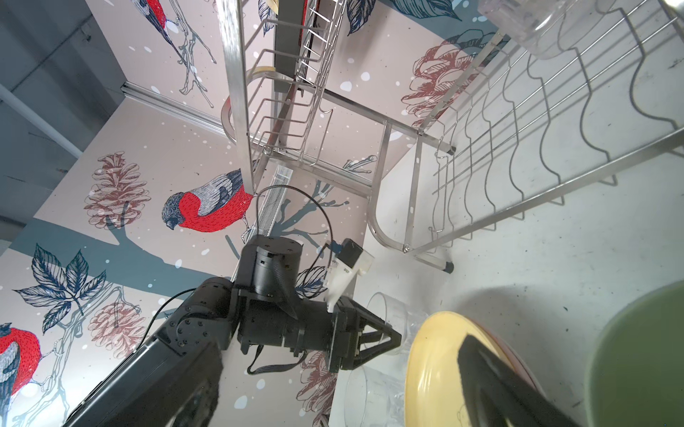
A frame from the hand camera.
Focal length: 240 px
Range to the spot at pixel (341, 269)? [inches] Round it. Somewhere near 13 in.
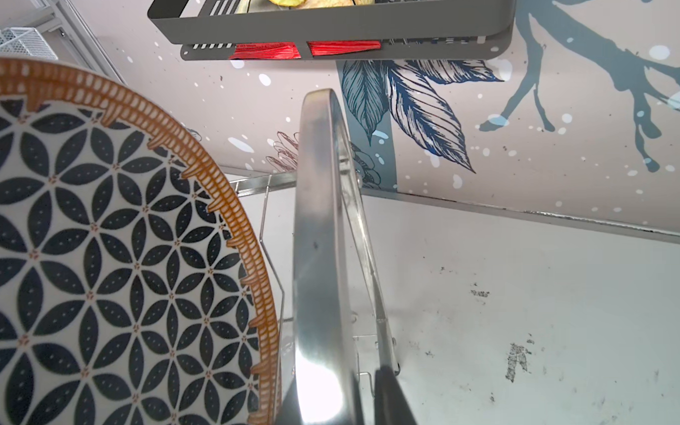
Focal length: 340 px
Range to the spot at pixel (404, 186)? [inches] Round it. Somewhere near 26 in.
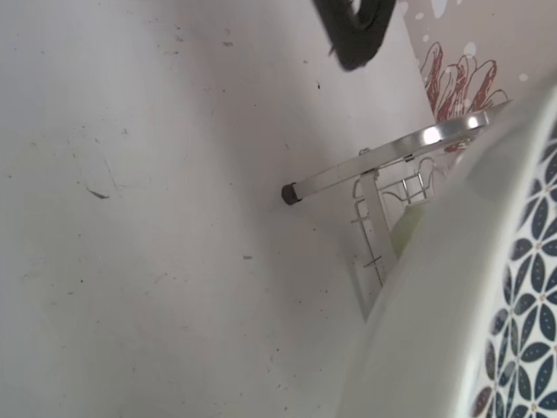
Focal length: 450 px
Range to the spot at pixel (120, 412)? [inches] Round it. Somewhere near 10 in.
